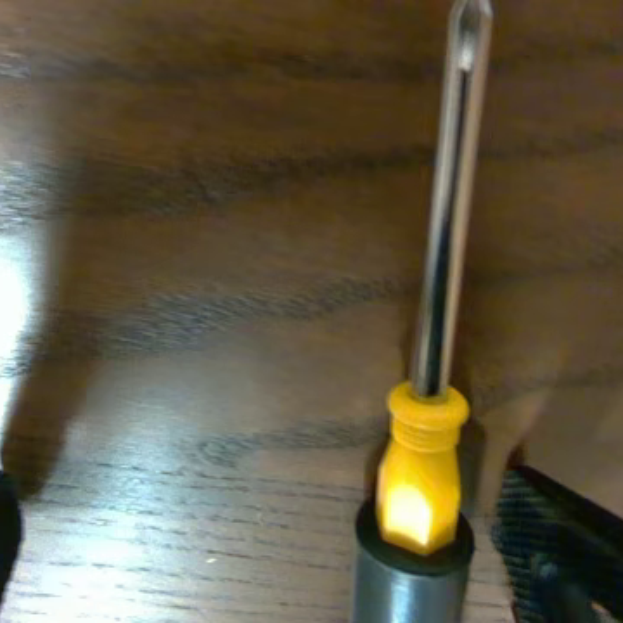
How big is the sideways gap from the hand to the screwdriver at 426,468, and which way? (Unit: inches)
1.0 to the right
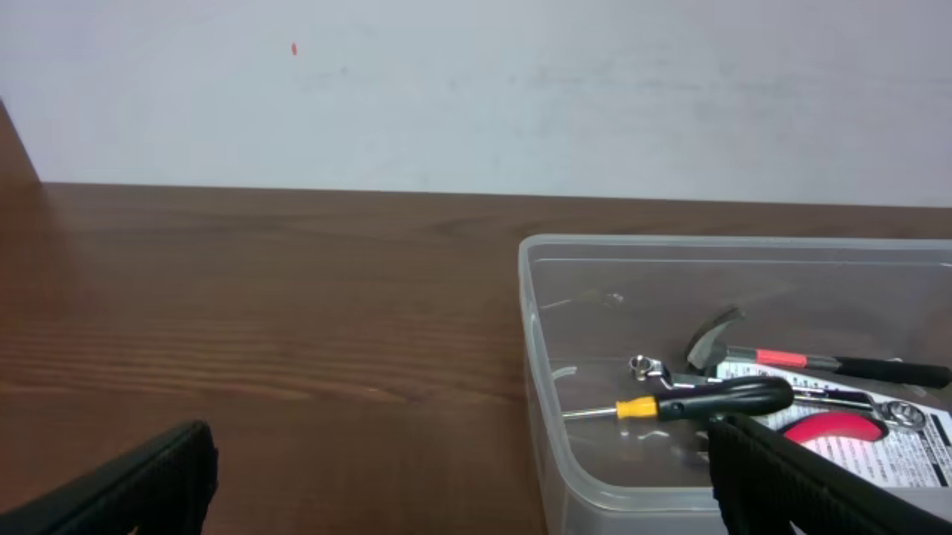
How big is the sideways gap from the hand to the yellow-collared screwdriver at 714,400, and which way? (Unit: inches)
5.4 to the right
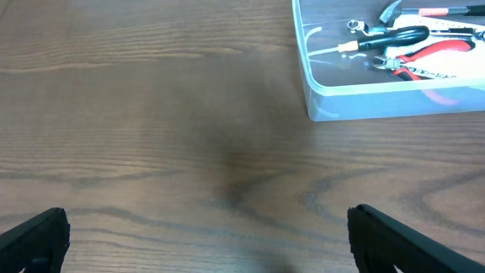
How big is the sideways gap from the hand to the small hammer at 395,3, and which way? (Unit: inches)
8.8 to the right
